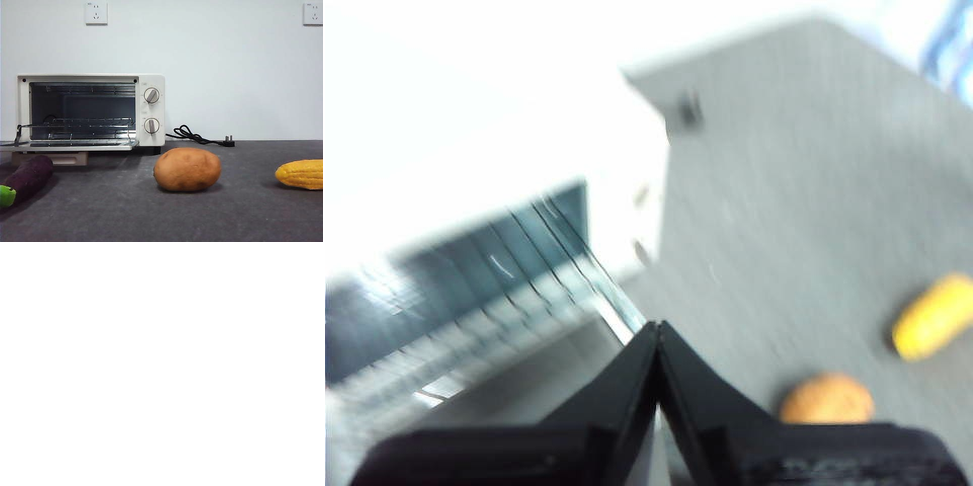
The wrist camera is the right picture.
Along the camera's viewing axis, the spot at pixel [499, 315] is 47 centimeters out.
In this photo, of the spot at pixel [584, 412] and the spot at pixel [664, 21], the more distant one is the spot at pixel [664, 21].
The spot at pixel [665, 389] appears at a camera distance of 10 centimeters.
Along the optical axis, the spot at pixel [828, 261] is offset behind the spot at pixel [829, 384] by 16 centimeters.
